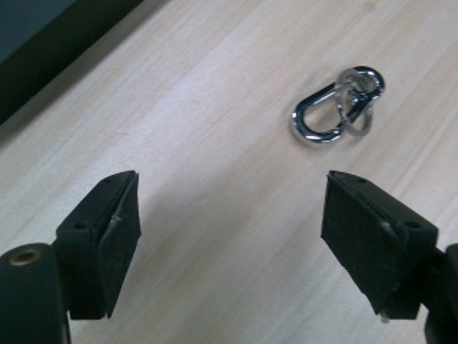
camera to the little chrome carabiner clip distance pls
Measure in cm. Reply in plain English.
In this image, the depth of the little chrome carabiner clip is roughly 14.4 centimeters.
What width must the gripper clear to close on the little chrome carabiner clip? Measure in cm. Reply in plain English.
Side to side, the width of the little chrome carabiner clip is about 2.8 centimeters.
